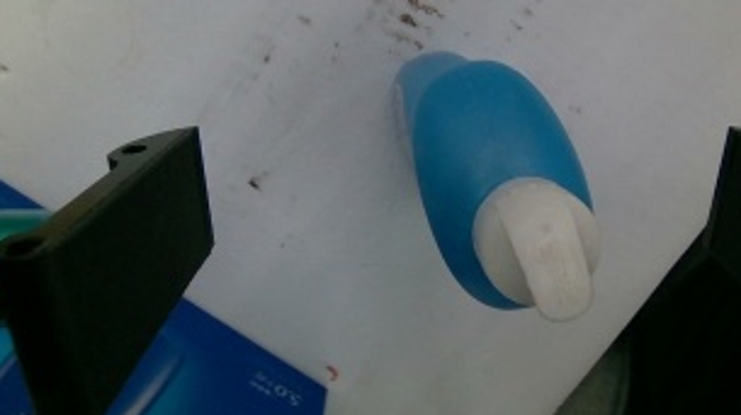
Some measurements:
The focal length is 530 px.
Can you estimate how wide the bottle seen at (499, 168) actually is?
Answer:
0.048 metres
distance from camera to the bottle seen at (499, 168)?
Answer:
0.153 metres
